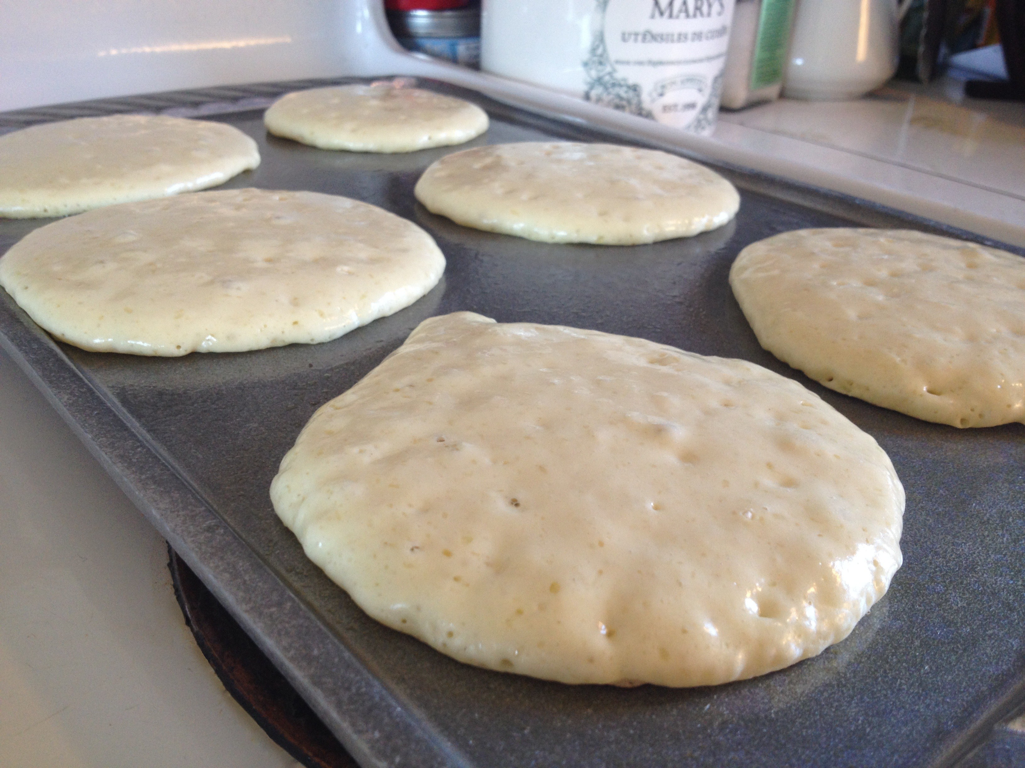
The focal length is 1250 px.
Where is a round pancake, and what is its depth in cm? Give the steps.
Position in the image: (593, 507)
Edges: (281, 466), (896, 543)
Span in the image = √((896 - 281)² + (543 - 466)²) = 620 px
Real span ≈ 11.8 cm
Depth = focal length × real span / span in the image = 1250 × 11.8 / 620 = 23.8 cm
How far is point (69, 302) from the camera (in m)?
0.283
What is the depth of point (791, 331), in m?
0.292
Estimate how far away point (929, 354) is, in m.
0.281
